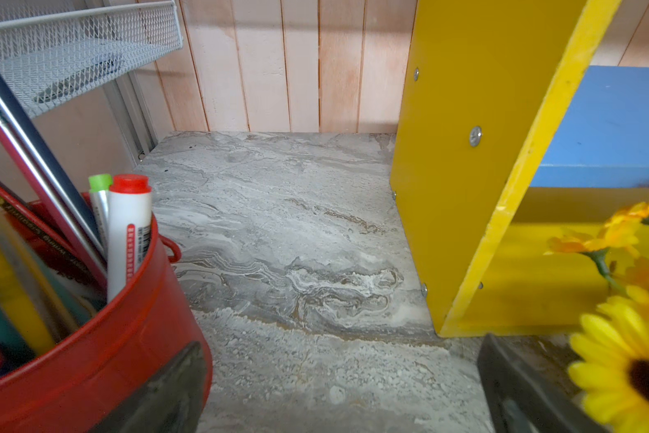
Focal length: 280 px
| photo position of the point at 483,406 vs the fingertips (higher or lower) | lower |
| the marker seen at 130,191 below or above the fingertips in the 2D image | above |
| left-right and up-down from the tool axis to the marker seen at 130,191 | 9.0 centimetres to the left, 3.5 centimetres up |
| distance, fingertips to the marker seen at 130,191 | 10.5 centimetres |
